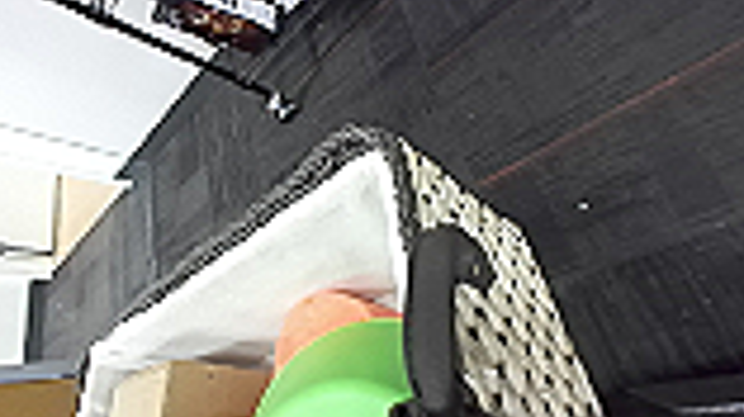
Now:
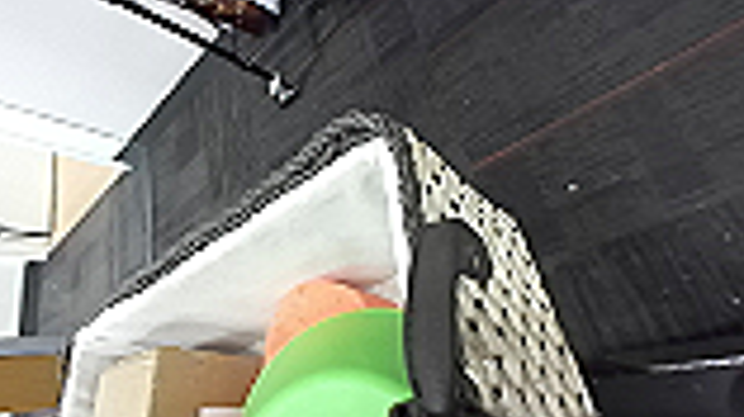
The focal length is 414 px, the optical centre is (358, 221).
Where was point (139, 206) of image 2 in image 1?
[140, 223]
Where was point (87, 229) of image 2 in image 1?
[89, 248]
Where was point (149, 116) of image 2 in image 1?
[149, 132]
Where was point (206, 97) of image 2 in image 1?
[205, 112]
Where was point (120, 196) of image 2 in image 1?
[121, 214]
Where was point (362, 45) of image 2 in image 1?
[362, 59]
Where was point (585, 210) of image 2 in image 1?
[597, 230]
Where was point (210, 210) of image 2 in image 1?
[215, 225]
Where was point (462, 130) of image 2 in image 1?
[467, 144]
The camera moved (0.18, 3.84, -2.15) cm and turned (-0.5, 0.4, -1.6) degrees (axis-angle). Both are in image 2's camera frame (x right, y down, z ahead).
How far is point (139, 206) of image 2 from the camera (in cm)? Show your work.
In image 1: (140, 223)
Lens distortion: small
Corrected for the turn = (140, 223) rotated by (0.5, -0.4, 1.6) degrees = (136, 213)
Shift in y = 213 - 206 = 7 px, too small to triangulate
Depth by eye: about 200.9 cm
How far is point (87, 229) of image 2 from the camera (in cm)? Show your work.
In image 1: (89, 248)
Lens distortion: small
Corrected for the turn = (89, 248) rotated by (0.5, -0.4, 1.6) degrees = (84, 237)
Shift in y = 237 - 229 = 8 px, too small to triangulate
Depth by eye: about 244.8 cm
